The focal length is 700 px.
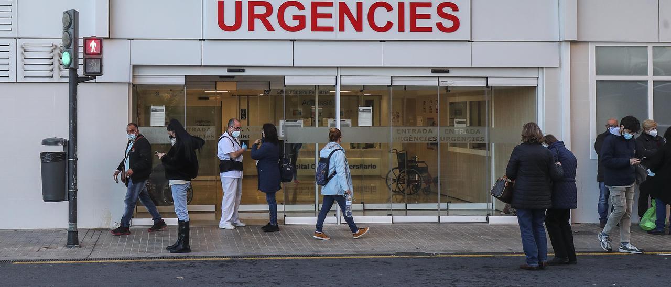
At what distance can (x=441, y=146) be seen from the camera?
40.8ft

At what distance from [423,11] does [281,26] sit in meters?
2.42

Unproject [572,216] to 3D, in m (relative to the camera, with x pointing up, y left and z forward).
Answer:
(-1.27, -4.15, 12.32)

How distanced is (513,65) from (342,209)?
4179 mm

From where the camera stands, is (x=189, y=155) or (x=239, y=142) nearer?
(x=189, y=155)

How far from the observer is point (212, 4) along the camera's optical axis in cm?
1162

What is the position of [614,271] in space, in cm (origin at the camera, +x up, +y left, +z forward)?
(-149, -325, 822)

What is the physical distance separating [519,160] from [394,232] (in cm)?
373

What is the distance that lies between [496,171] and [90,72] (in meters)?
7.16

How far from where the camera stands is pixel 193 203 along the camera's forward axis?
1259 cm

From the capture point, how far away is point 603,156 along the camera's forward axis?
9406 millimetres

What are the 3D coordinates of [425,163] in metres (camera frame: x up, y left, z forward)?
(-0.36, -1.60, 12.50)

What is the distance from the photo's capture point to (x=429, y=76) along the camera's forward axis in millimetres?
12203

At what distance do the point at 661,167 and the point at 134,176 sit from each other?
8.11 m

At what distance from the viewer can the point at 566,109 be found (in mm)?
12141

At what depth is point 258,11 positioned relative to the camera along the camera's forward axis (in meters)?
11.7

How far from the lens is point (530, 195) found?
794 centimetres

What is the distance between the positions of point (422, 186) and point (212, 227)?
148 inches

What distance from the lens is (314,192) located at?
1259 centimetres

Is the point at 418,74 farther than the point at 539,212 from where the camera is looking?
Yes

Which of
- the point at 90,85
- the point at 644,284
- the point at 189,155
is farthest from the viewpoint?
the point at 90,85

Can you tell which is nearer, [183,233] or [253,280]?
[253,280]

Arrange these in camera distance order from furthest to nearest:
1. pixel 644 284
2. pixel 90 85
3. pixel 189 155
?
pixel 90 85 → pixel 189 155 → pixel 644 284
